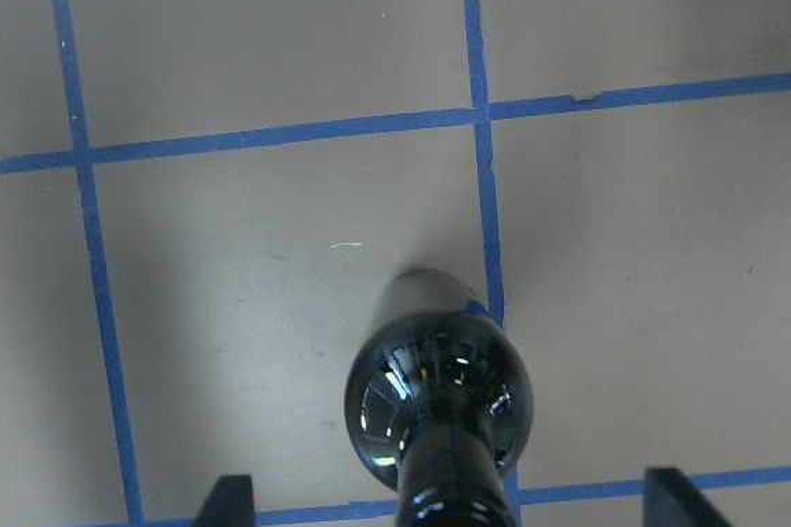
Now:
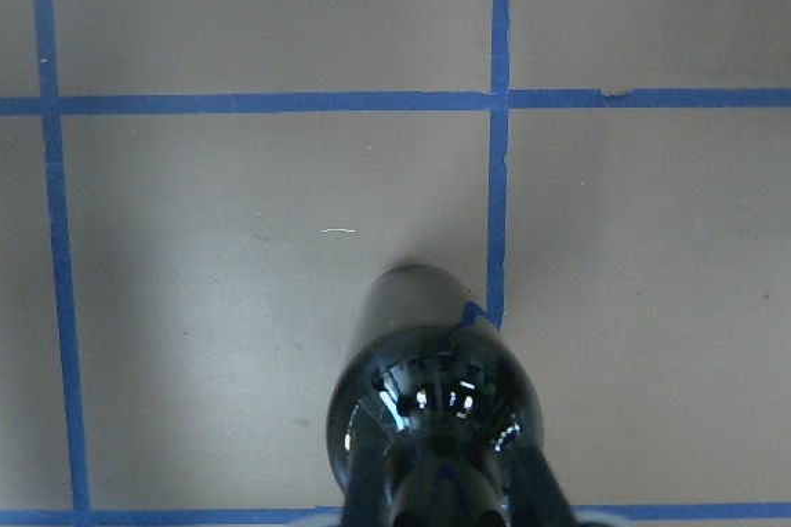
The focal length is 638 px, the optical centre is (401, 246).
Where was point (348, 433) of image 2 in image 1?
[363, 414]
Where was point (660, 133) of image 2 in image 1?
[632, 129]
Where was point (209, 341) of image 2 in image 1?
[239, 356]
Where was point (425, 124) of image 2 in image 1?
[417, 142]
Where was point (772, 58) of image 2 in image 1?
[728, 51]
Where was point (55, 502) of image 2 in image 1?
[112, 517]
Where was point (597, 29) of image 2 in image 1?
[563, 41]
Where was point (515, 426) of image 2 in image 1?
[506, 395]
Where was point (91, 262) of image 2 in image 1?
[128, 294]
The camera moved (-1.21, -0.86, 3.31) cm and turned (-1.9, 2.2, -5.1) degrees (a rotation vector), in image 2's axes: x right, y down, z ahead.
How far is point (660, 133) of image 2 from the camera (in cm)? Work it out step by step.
In image 1: (632, 129)
Lens distortion: small
Without the rotation = (632, 129) rotated by (1.9, -2.2, 5.1) degrees = (616, 129)
Parallax in x = 616 - 660 = -44 px
Pixels from centre = 616 - 401 = 215 px
Depth = (focal length * move right - pixels from centre * move ahead) / parallax = (638 * (-1.21) - 215 * 3.31) / (-44) = (-771.98 - 711.65) / (-44) = -1483.63 / (-44) = 33.7 cm
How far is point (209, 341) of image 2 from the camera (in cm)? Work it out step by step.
In image 1: (239, 356)
Lens distortion: small
Without the rotation = (239, 356) rotated by (1.9, -2.2, 5.1) degrees = (205, 319)
Parallax in y = 319 - 341 = -22 px
Pixels from centre = 319 - 246 = 73 px
Depth = (focal length * move down - pixels from centre * move ahead) / parallax = (638 * (-0.86) - 73 * 3.31) / (-22) = (-548.68 - 241.63) / (-22) = -790.31 / (-22) = 35.9 cm
